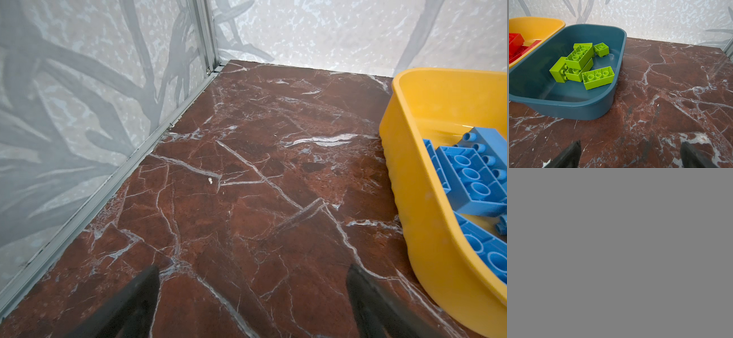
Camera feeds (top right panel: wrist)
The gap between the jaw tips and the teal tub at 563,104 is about 8.8 centimetres.
